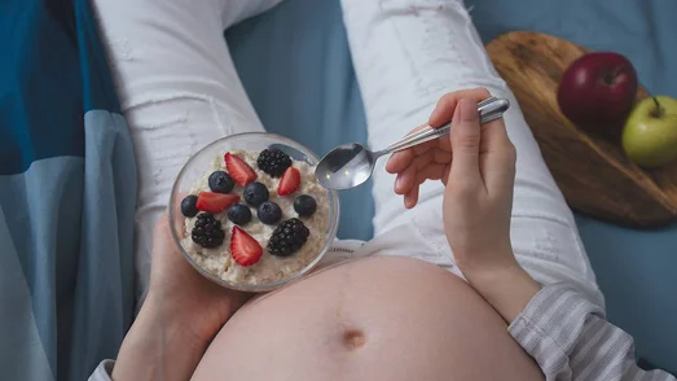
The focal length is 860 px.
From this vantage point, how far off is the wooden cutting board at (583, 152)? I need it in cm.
90.0 cm
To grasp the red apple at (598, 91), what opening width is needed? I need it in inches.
3.1 in
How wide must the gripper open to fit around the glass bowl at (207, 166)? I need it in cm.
13.2 cm
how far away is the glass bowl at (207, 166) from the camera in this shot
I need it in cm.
68.5 cm
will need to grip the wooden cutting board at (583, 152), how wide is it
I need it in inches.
5.1 in
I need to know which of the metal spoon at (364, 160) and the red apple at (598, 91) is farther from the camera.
The red apple
